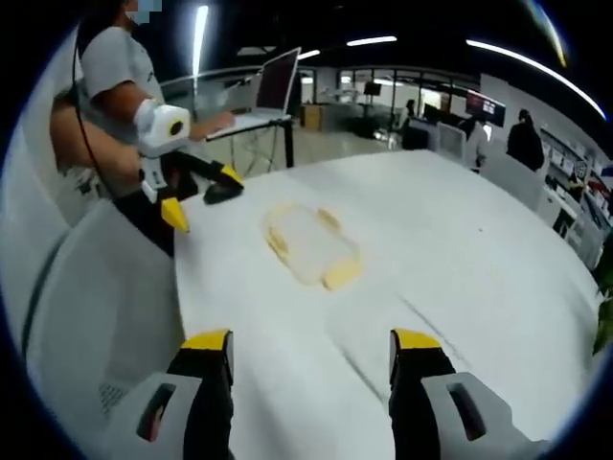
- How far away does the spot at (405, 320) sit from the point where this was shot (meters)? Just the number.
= 0.218
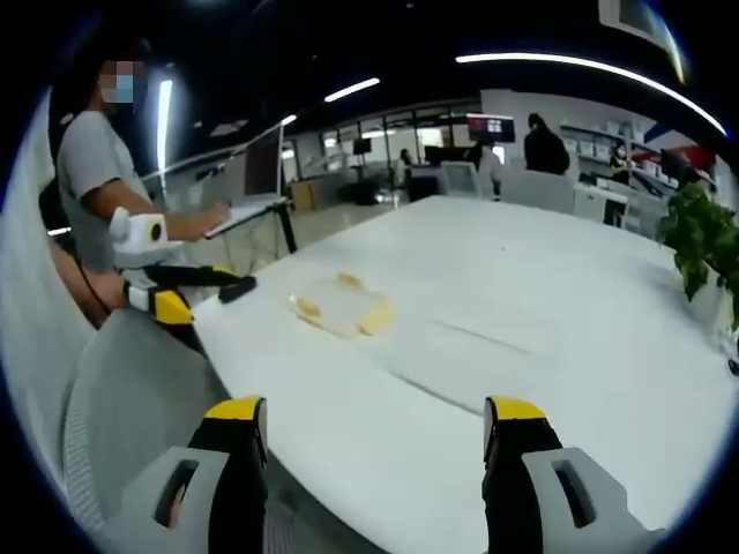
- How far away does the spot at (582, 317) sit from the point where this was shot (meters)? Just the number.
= 0.283
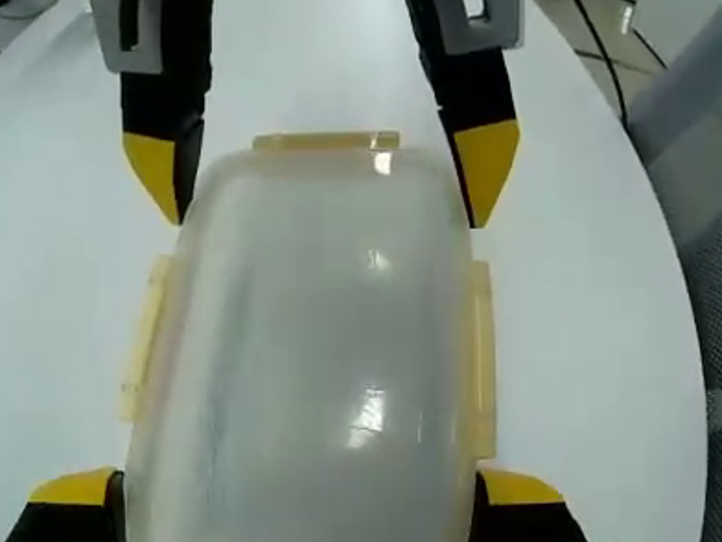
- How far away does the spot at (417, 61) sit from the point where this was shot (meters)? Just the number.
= 0.299
